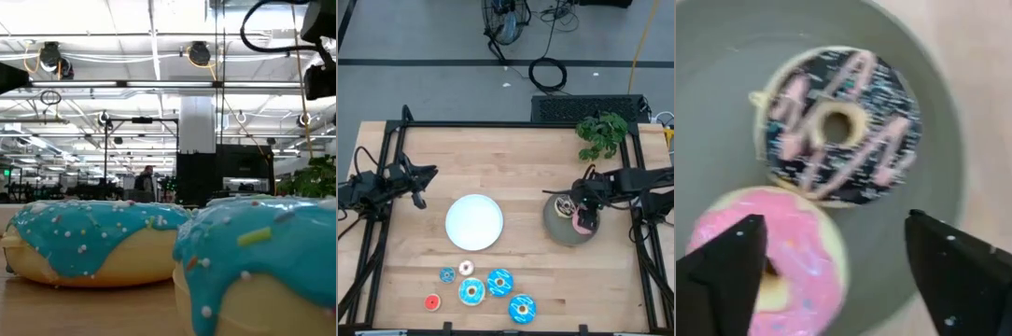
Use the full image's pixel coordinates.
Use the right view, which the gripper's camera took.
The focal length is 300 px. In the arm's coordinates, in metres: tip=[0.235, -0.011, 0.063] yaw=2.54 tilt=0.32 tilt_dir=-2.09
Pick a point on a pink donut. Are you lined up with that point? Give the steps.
Pink donut: at (785, 252)
Going straight down, the gripper lands at: (829, 203)
Offset right in the picture ≈ -0.022 m
Offset up in the picture ≈ -0.022 m
Picture right, in the arm's axes = (cos(yaw), sin(yaw)) = (cos(2.54), sin(2.54)) = (-0.824, 0.566)
Picture up, in the arm's axes = (-sin(yaw), cos(yaw)) = (-0.566, -0.824)
Move = offset right · picture right + offset up · picture up = -0.022 · (-0.824, 0.566) + (-0.022) · (-0.566, -0.824) = (0.031, 0.006) m
New position = tip + move = (0.235, -0.011) + (0.031, 0.006) = (0.266, -0.005) m
Length of the move = √(0.031² + 0.006²) = 0.032 m
Lined up (within 0.02 m)? 0.032 ≥ 0.02, so no
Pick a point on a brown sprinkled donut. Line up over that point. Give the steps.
Brown sprinkled donut: at (839, 126)
Going straight down, the gripper lands at: (829, 203)
Offset right in the picture ≈ 0.006 m
Offset up in the picture ≈ 0.039 m
Picture right, in the arm's axes = (cos(yaw), sin(yaw)) = (cos(2.54), sin(2.54)) = (-0.824, 0.566)
Picture up, in the arm's axes = (-sin(yaw), cos(yaw)) = (-0.566, -0.824)
Move = offset right · picture right + offset up · picture up = 0.006 · (-0.824, 0.566) + 0.039 · (-0.566, -0.824) = (-0.027, -0.029) m
New position = tip + move = (0.235, -0.011) + (-0.027, -0.029) = (0.208, -0.040) m
Length of the move = √((-0.027)² + (-0.029)²) = 0.040 m
Already lined up (within 0.02 m)? 0.040 ≥ 0.02, so no
